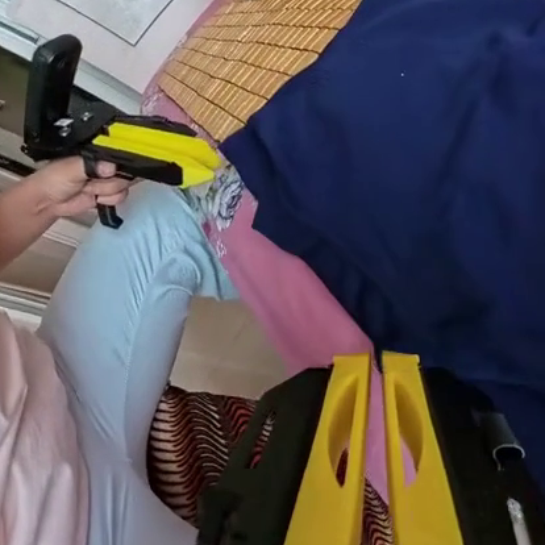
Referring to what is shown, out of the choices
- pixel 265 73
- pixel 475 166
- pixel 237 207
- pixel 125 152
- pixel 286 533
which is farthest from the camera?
pixel 265 73

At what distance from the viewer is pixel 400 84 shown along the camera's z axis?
27.3 centimetres

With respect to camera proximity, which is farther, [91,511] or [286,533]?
[91,511]

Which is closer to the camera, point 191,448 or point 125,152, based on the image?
point 125,152

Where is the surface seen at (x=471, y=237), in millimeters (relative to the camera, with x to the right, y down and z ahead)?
(108, -23, 186)

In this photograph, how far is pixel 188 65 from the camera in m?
0.756

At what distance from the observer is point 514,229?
16.9cm

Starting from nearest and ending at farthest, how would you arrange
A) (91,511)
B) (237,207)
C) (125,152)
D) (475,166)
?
(475,166)
(91,511)
(125,152)
(237,207)

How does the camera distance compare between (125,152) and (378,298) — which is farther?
(125,152)

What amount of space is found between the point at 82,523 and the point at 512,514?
0.966 feet

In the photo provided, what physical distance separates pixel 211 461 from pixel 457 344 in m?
0.323

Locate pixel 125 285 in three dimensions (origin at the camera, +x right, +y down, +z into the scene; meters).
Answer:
(-0.172, 0.009, 0.429)

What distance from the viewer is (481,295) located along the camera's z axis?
0.170 m

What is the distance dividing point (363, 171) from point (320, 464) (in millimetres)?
231

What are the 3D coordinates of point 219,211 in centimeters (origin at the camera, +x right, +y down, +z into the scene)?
(-5.8, -6.6, 40.6)

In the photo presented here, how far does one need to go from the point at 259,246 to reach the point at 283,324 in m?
0.080

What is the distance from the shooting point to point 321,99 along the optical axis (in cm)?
33.3

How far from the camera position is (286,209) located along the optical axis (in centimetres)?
31.3

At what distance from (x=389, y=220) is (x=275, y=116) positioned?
0.202 m

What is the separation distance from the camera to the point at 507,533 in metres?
0.046

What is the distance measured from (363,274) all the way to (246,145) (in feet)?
0.731

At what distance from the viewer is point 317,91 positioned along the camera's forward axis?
0.342m

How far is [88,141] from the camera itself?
30.2 centimetres
